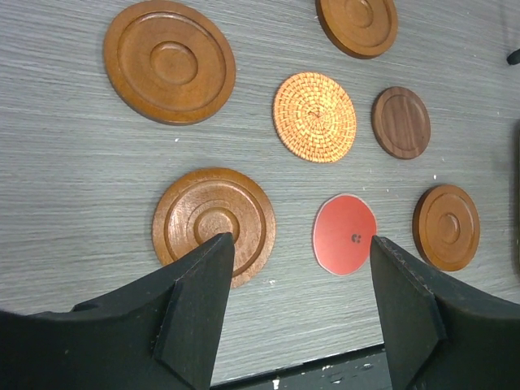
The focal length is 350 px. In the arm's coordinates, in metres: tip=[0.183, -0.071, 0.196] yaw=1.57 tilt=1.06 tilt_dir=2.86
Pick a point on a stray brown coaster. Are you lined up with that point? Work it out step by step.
Stray brown coaster: pixel (401, 125)
Where the gripper would land, going straight down: (209, 238)
Offset right in the image ≈ 0.223 m
Offset up in the image ≈ 0.136 m
Image right, in the arm's axes = (cos(yaw), sin(yaw)) = (cos(1.57), sin(1.57)) = (0.001, 1.000)
Image up, in the arm's axes = (-sin(yaw), cos(yaw)) = (-1.000, 0.001)
Move = offset right × image right + offset up × image up = 0.223 × (0.001, 1.000) + 0.136 × (-1.000, 0.001) = (-0.136, 0.223) m
Goal = tip + move = (0.183, -0.071) + (-0.136, 0.223) = (0.047, 0.152) m
Length of the move = √((-0.136)² + 0.223²) = 0.261 m
Lined up (within 0.02 m)? 0.261 ≥ 0.02, so no
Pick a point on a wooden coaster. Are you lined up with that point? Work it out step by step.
Wooden coaster: pixel (169, 60)
Where the gripper would land, going straight down: (209, 238)
Offset right in the image ≈ -0.042 m
Offset up in the image ≈ 0.156 m
Image right, in the arm's axes = (cos(yaw), sin(yaw)) = (cos(1.57), sin(1.57)) = (0.001, 1.000)
Image up, in the arm's axes = (-sin(yaw), cos(yaw)) = (-1.000, 0.001)
Move = offset right × image right + offset up × image up = -0.042 × (0.001, 1.000) + 0.156 × (-1.000, 0.001) = (-0.156, -0.042) m
Goal = tip + move = (0.183, -0.071) + (-0.156, -0.042) = (0.027, -0.113) m
Length of the move = √((-0.156)² + (-0.042)²) = 0.162 m
Lined up (within 0.02 m)? 0.162 ≥ 0.02, so no
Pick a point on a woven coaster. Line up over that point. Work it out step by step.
Woven coaster: pixel (315, 122)
Where the gripper would land, going straight down: (209, 238)
Offset right in the image ≈ 0.105 m
Offset up in the image ≈ 0.122 m
Image right, in the arm's axes = (cos(yaw), sin(yaw)) = (cos(1.57), sin(1.57)) = (0.001, 1.000)
Image up, in the arm's axes = (-sin(yaw), cos(yaw)) = (-1.000, 0.001)
Move = offset right × image right + offset up × image up = 0.105 × (0.001, 1.000) + 0.122 × (-1.000, 0.001) = (-0.122, 0.105) m
Goal = tip + move = (0.183, -0.071) + (-0.122, 0.105) = (0.061, 0.034) m
Length of the move = √((-0.122)² + 0.105²) = 0.161 m
Lined up before moving (within 0.02 m)? 0.161 ≥ 0.02, so no
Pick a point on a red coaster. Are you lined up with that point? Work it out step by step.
Red coaster: pixel (344, 221)
Where the gripper would land, going straight down: (209, 238)
Offset right in the image ≈ 0.143 m
Offset up in the image ≈ 0.019 m
Image right, in the arm's axes = (cos(yaw), sin(yaw)) = (cos(1.57), sin(1.57)) = (0.001, 1.000)
Image up, in the arm's axes = (-sin(yaw), cos(yaw)) = (-1.000, 0.001)
Move = offset right × image right + offset up × image up = 0.143 × (0.001, 1.000) + 0.019 × (-1.000, 0.001) = (-0.019, 0.143) m
Goal = tip + move = (0.183, -0.071) + (-0.019, 0.143) = (0.164, 0.072) m
Length of the move = √((-0.019)² + 0.143²) = 0.144 m
Lined up (within 0.02 m)? 0.144 ≥ 0.02, so no
